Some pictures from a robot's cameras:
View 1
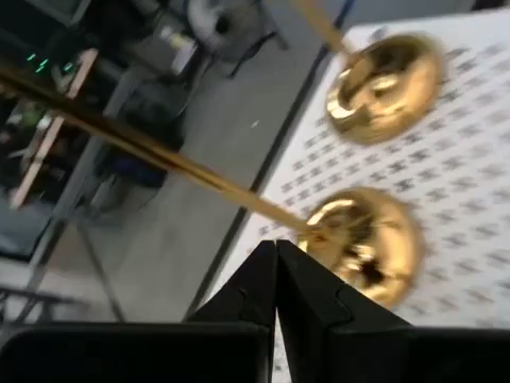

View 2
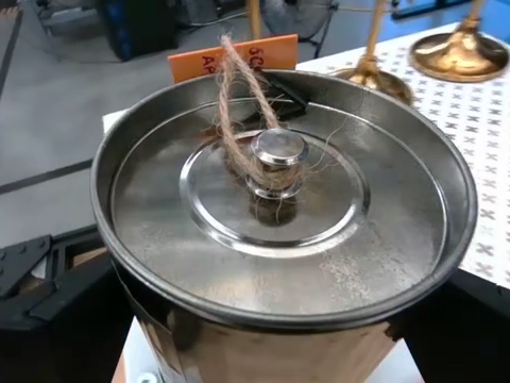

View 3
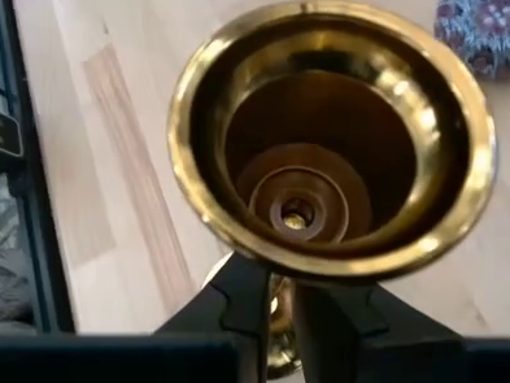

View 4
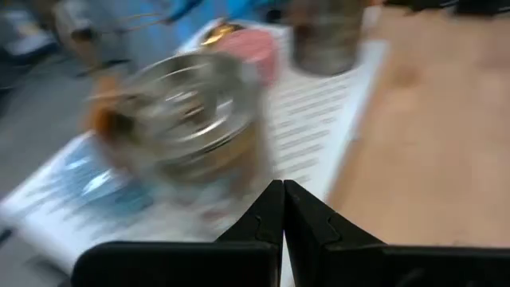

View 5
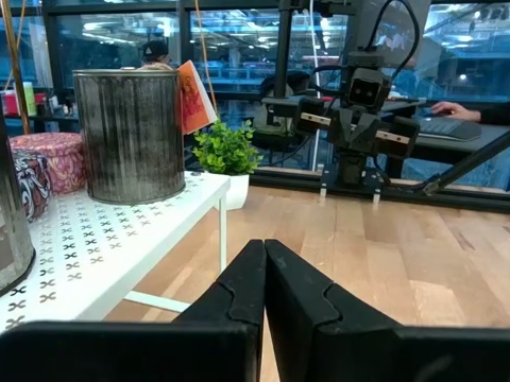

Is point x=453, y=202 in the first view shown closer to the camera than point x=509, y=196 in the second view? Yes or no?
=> yes
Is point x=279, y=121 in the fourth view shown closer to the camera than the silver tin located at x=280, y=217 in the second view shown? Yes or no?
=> no
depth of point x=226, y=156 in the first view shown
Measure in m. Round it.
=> 2.2 metres
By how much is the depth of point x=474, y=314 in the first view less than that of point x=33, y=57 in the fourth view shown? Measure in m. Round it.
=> 2.4 metres
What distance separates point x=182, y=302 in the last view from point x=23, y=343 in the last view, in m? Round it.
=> 0.4 metres
